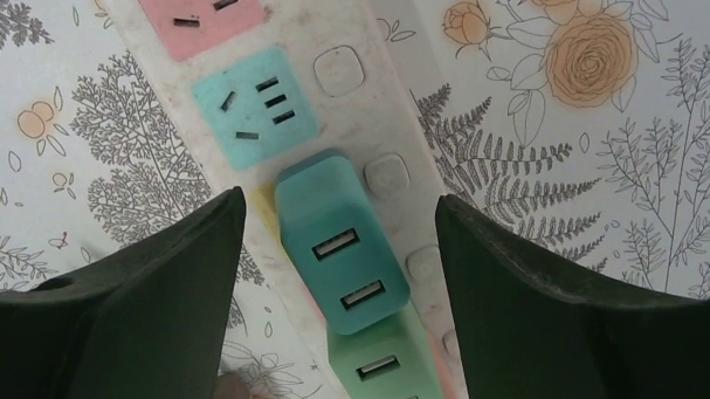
range to the teal plug at (331, 256) from gripper tips: 3 cm.
